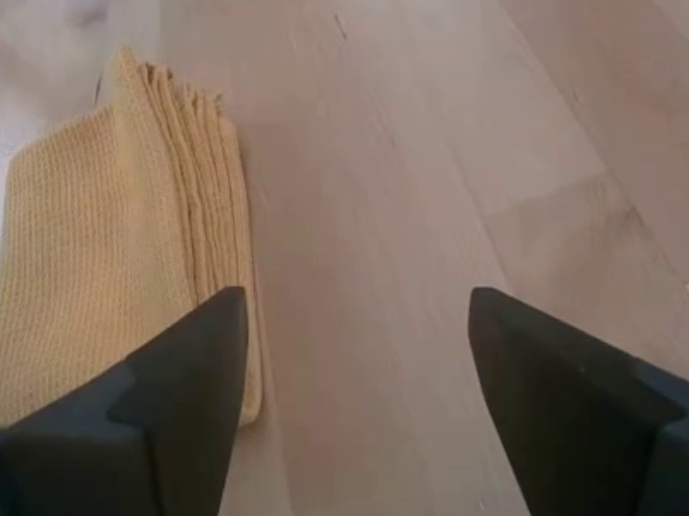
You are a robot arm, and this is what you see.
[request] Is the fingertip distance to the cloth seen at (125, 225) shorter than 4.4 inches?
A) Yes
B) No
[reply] B)
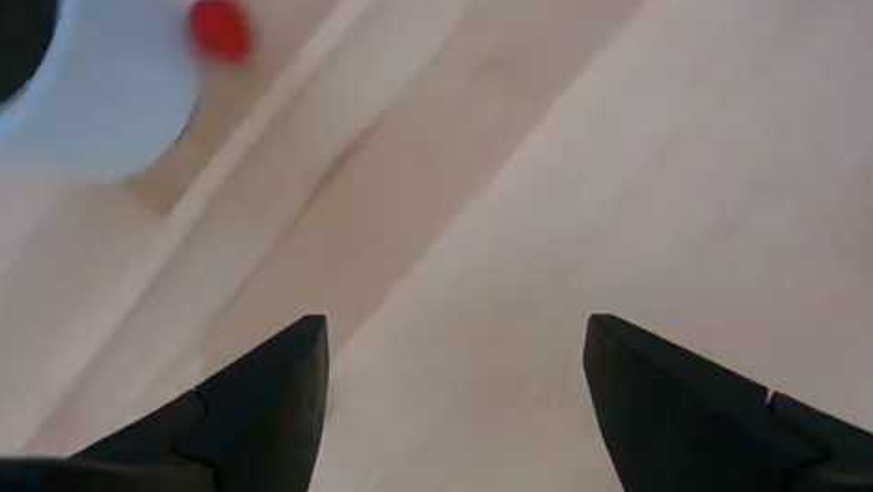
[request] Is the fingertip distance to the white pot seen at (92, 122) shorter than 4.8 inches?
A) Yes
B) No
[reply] B)
